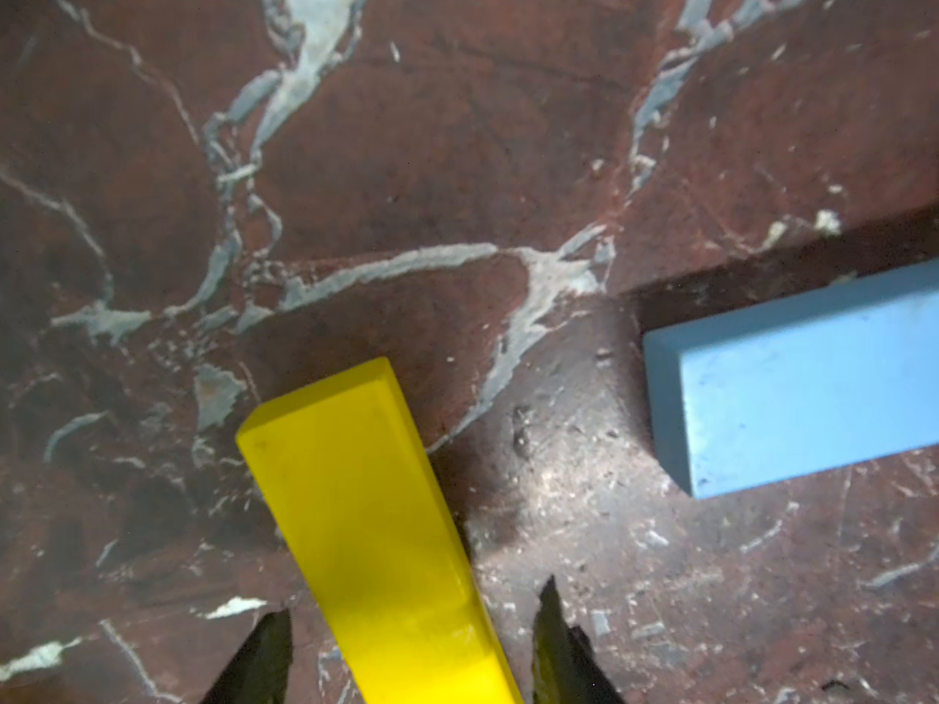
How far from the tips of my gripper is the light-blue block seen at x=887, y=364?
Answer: The light-blue block seen at x=887, y=364 is 9.7 cm away.
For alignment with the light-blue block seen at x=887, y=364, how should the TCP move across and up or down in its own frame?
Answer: The gripper should go 8.4 cm to the right and 4.7 cm up.
